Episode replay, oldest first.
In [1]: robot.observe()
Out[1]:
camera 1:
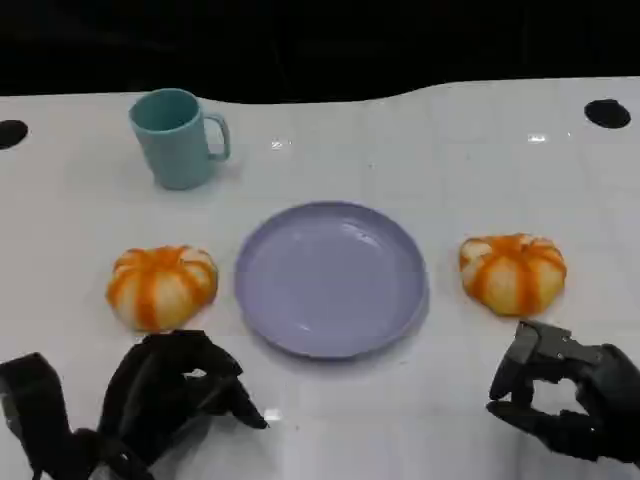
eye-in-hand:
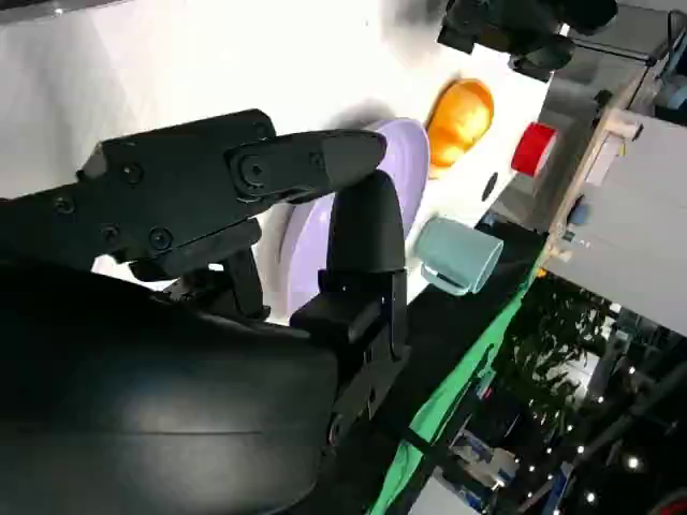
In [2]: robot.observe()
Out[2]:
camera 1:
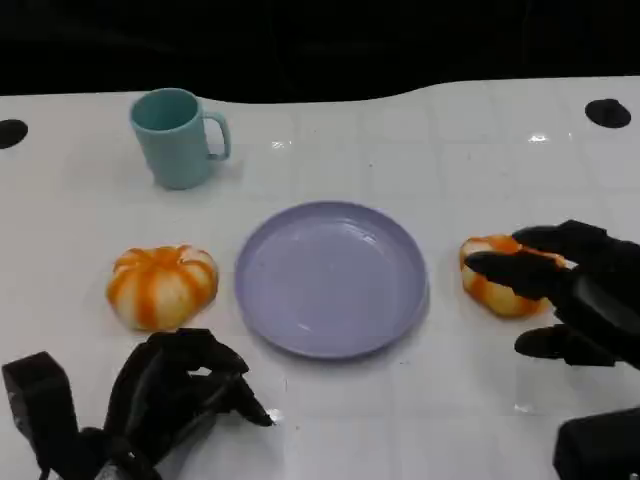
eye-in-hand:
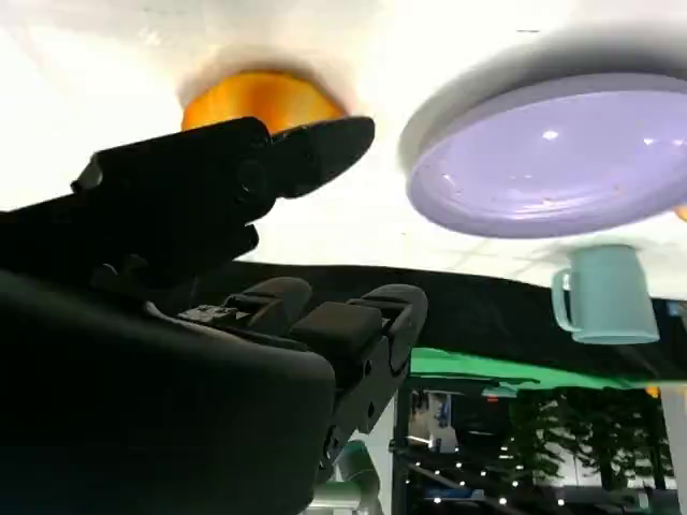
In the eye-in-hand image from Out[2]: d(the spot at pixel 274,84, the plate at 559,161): 0.20 m.
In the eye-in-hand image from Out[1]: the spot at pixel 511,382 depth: 4.23 m.
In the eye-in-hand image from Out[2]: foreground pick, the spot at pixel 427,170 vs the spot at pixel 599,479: The spot at pixel 427,170.
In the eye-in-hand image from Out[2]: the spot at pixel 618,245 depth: 0.44 m.
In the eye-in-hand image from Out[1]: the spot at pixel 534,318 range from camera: 4.19 m.
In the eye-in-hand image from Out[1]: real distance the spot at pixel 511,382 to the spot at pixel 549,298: 0.92 m.
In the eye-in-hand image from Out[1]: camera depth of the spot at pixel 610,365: 4.03 m.
